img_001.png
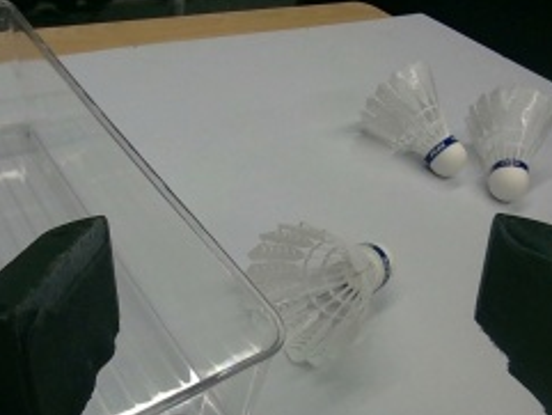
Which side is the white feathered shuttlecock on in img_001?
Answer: Right
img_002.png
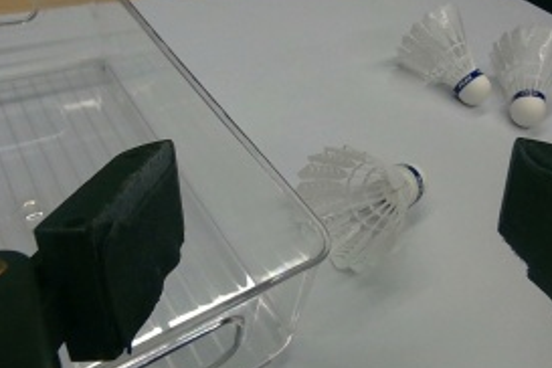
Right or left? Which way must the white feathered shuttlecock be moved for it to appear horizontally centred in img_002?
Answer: Left
